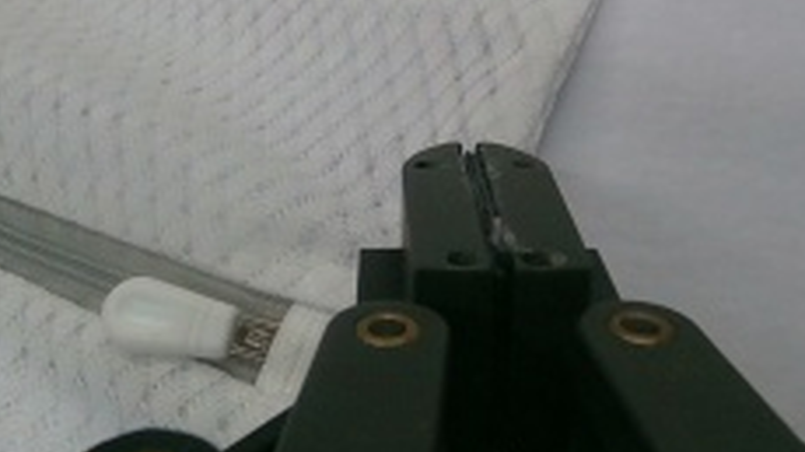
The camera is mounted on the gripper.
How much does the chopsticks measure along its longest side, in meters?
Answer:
not in this picture
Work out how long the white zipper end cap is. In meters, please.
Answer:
0.020 meters
